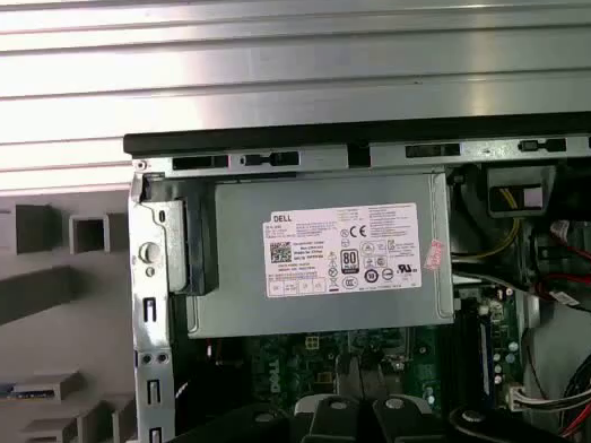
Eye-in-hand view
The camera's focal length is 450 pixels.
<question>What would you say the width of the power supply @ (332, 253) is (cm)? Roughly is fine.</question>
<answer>8 centimeters</answer>
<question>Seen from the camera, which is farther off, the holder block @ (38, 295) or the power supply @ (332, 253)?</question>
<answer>the holder block</answer>
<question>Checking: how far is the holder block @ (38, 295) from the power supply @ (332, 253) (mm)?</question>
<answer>249 millimeters</answer>
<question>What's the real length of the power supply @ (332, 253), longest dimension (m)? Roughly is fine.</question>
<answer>0.12 meters</answer>
